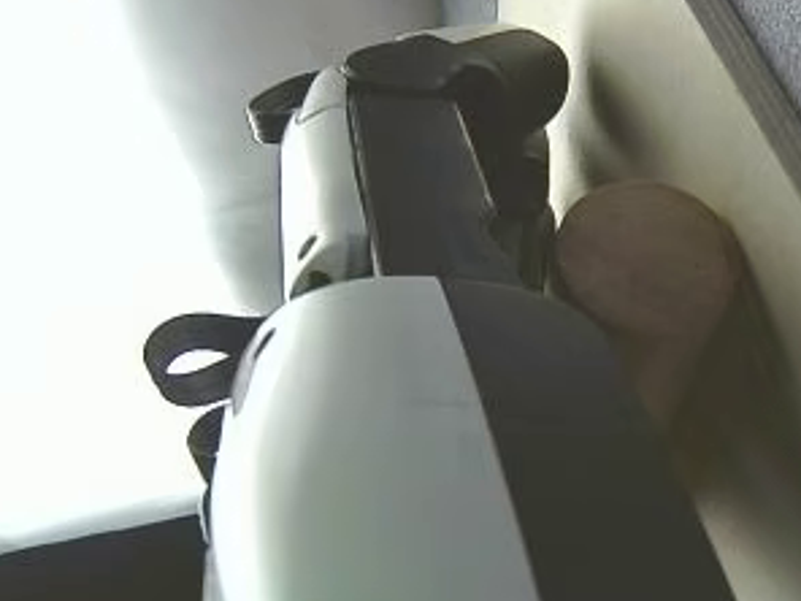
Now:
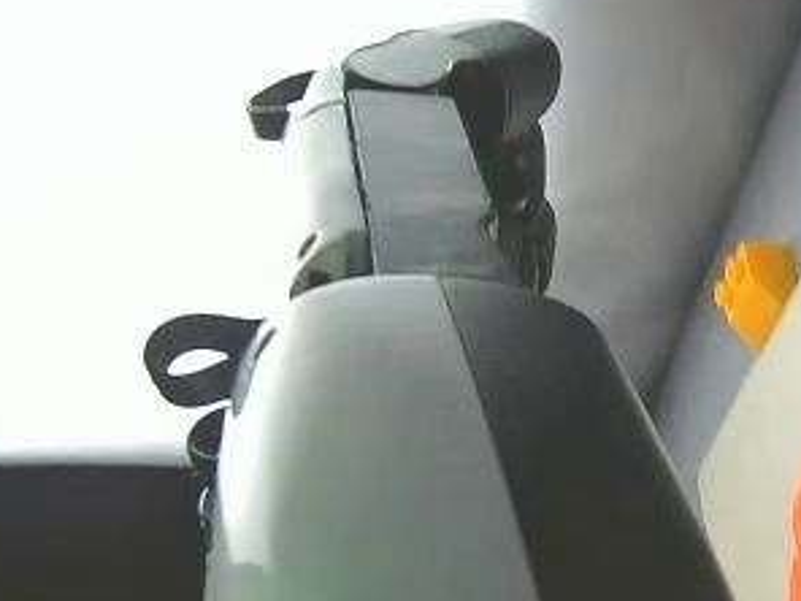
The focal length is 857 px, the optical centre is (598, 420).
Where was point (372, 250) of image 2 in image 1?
on the gripper
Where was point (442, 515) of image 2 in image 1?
moved
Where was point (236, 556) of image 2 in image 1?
on the gripper
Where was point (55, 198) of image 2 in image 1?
out of view
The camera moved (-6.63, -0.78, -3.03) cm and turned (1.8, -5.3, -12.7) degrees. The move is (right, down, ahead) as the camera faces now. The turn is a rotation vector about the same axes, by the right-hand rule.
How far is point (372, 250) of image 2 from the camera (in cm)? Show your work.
Same point in image 1: it moves with the camera, so can't triangulate
Depth ≈ 9.3 cm
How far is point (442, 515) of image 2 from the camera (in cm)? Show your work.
Same point in image 1: it moved, so can't triangulate
Depth ≈ 6.3 cm
